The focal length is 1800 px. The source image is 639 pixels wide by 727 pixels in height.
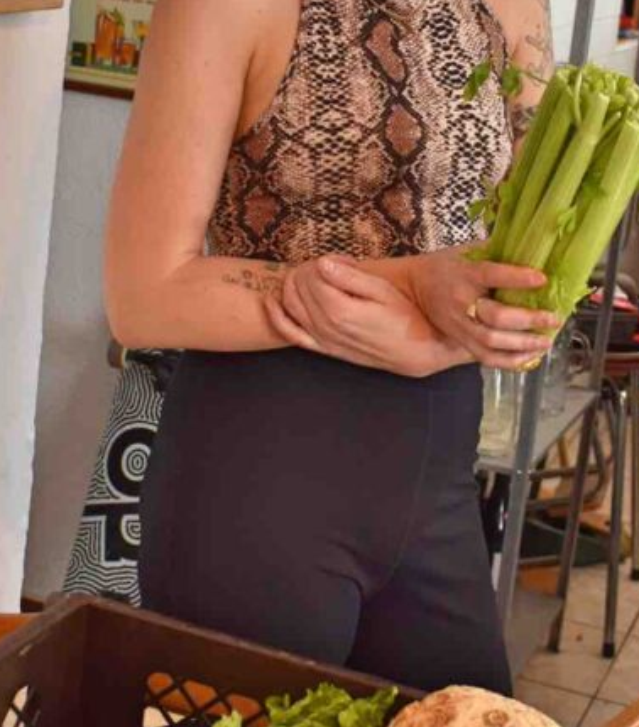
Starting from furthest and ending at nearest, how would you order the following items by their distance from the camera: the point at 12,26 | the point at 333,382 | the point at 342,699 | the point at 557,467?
the point at 557,467, the point at 12,26, the point at 333,382, the point at 342,699

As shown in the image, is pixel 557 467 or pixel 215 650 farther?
pixel 557 467

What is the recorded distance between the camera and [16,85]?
2.23 m

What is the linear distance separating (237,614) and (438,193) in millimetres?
454

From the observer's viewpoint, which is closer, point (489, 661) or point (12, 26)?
point (489, 661)

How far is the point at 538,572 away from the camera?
4729 millimetres

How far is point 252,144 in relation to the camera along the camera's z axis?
68.8 inches

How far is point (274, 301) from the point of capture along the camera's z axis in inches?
66.1

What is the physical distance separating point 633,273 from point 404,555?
558 centimetres

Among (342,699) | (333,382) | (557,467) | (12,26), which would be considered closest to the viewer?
(342,699)

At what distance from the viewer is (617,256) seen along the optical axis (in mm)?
4043

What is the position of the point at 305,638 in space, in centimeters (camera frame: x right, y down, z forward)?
(-1, 26, 168)

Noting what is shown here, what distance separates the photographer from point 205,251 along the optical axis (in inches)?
70.5

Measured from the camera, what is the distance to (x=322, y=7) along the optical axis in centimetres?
175

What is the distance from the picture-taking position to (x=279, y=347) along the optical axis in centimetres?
170

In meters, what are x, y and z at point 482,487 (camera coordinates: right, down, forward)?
(0.36, 0.27, 3.97)

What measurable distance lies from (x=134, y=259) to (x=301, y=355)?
0.60 ft

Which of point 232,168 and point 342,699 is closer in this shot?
point 342,699

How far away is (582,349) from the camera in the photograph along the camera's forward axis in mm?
4177

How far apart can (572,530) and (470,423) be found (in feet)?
8.54

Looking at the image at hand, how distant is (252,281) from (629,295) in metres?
3.47

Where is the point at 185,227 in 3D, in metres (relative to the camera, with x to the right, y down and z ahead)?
(-0.13, -0.13, 1.69)

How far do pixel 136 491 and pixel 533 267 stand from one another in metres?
1.93
